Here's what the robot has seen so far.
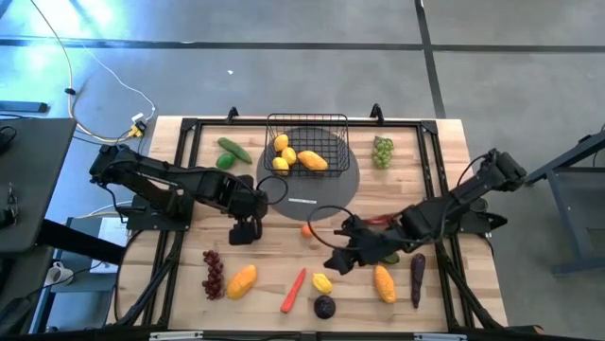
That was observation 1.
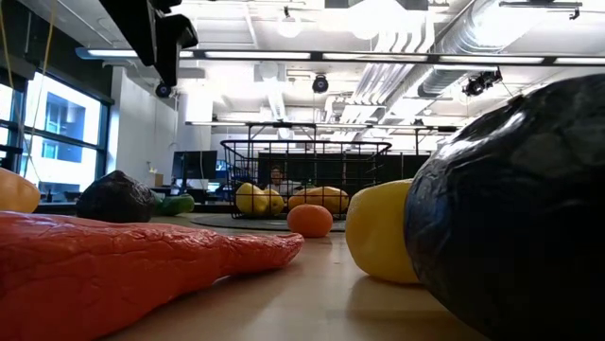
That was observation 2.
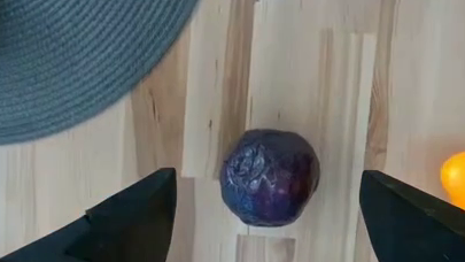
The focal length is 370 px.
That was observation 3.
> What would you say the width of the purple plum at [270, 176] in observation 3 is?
About 0.062 m, judging by the image.
